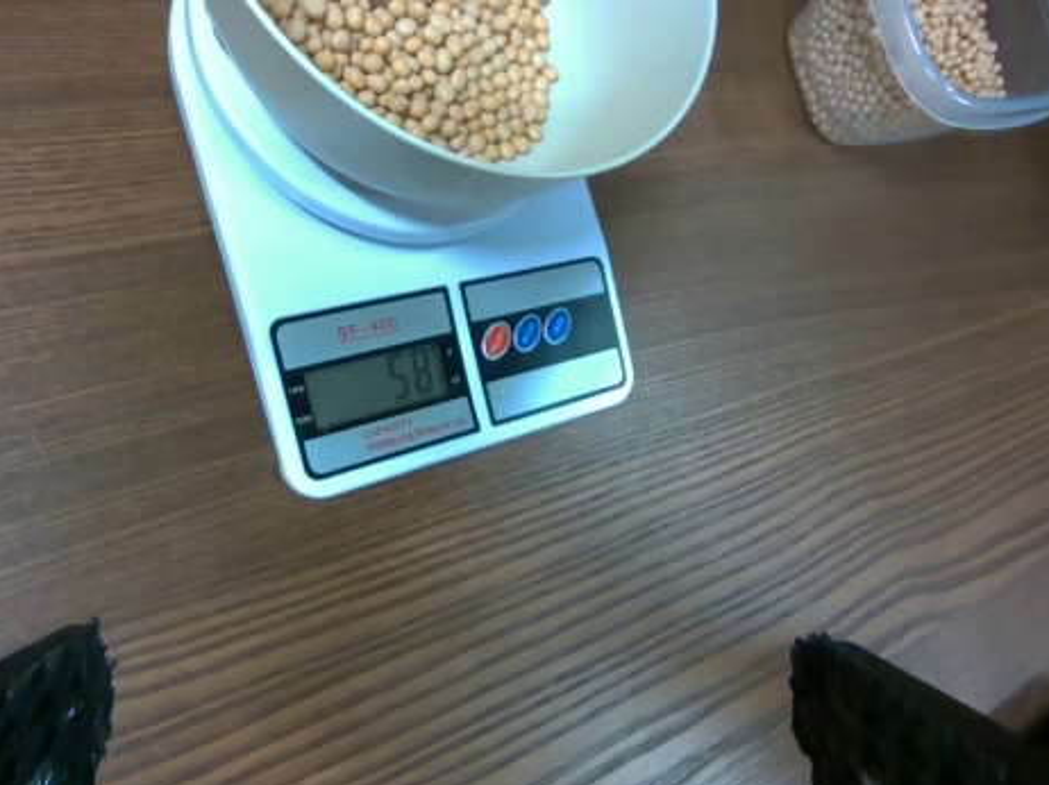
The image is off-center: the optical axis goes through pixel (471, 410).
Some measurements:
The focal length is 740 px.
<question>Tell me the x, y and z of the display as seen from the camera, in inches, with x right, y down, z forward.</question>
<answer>[-1.2, -0.4, 10.2]</answer>
